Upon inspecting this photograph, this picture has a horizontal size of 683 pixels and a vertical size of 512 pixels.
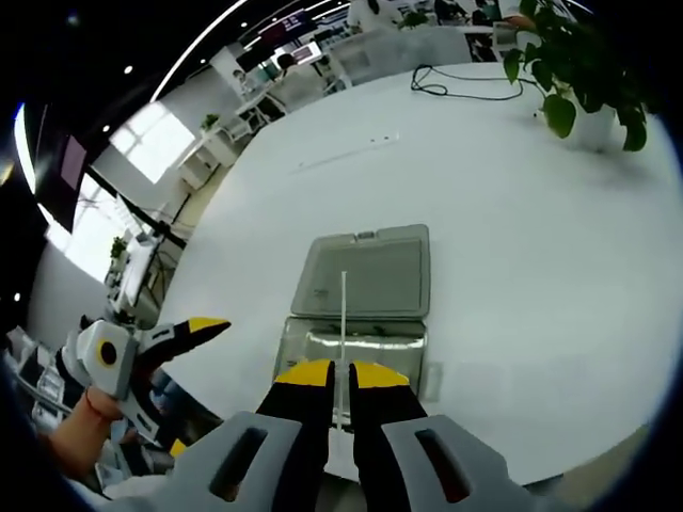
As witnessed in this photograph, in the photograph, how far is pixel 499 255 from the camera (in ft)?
0.73

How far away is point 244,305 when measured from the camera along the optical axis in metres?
0.38

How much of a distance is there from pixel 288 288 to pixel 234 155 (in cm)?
366.5

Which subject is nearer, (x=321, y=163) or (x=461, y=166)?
(x=461, y=166)

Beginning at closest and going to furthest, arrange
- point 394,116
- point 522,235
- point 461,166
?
point 522,235
point 461,166
point 394,116

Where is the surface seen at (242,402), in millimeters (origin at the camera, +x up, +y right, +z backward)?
(-219, -154, -276)

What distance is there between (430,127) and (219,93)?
21.055 ft

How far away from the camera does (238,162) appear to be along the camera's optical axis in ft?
2.83

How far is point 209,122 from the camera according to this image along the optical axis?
293.7cm

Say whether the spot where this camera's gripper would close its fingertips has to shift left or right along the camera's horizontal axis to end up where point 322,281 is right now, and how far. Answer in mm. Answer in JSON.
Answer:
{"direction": "left", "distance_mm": 29}

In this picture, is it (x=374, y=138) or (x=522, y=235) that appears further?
(x=374, y=138)

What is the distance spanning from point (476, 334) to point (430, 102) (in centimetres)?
56.8

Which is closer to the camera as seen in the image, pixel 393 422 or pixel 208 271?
pixel 393 422

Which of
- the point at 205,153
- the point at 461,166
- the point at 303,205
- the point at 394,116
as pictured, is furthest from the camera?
the point at 205,153

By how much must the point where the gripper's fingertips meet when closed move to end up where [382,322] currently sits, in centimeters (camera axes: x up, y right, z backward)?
(0.1, 3.6, -9.0)

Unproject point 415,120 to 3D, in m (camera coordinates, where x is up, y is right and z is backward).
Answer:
(0.332, 0.172, -0.437)

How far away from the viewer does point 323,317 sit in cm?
24.5

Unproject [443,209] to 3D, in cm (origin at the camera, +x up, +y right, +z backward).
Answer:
(7.3, 14.2, -28.9)

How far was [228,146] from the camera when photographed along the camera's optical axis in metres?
2.97

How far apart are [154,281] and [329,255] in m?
3.55

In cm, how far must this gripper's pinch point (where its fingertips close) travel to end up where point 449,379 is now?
13.5

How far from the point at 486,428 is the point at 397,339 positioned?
0.475 ft

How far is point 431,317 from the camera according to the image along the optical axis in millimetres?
230

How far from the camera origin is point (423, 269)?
23.5 cm

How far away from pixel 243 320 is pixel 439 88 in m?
0.79

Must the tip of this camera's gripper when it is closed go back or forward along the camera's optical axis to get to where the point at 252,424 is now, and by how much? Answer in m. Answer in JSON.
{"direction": "back", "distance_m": 0.075}

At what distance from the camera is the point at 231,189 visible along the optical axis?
717 mm
